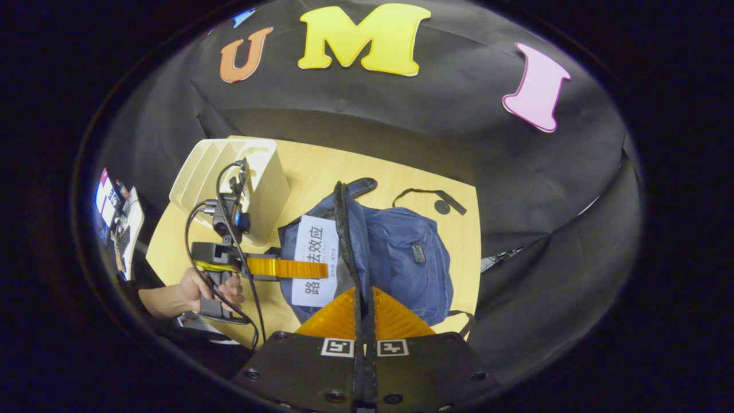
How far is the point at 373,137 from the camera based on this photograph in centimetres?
56.6

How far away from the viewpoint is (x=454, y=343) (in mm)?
63

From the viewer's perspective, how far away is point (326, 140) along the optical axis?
65.0 centimetres

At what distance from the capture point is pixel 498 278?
78.1cm

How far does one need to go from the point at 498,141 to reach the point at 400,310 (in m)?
0.562

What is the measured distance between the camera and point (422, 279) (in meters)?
0.398

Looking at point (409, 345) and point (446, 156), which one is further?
point (446, 156)

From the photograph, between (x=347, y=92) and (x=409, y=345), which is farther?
(x=347, y=92)

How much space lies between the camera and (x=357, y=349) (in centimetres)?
6.6

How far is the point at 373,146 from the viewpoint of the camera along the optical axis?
612mm

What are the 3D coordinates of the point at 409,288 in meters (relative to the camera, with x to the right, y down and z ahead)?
(0.099, 0.158, 0.378)

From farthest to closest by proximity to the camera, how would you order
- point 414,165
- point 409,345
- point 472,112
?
point 414,165
point 472,112
point 409,345

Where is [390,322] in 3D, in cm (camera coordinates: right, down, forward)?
(1.5, 6.4, 9.4)

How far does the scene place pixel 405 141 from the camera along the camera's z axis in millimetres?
537

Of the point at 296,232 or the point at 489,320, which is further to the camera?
the point at 489,320

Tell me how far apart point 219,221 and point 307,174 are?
454 mm

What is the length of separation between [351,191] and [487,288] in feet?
2.926

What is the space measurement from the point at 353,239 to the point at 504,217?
773 millimetres

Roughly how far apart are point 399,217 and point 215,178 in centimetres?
53.5

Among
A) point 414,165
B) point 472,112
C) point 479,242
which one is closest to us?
point 472,112

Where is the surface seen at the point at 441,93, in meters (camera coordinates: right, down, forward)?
(0.198, -0.376, 0.340)

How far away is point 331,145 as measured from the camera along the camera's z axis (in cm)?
67.5

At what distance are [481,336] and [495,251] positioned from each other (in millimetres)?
519
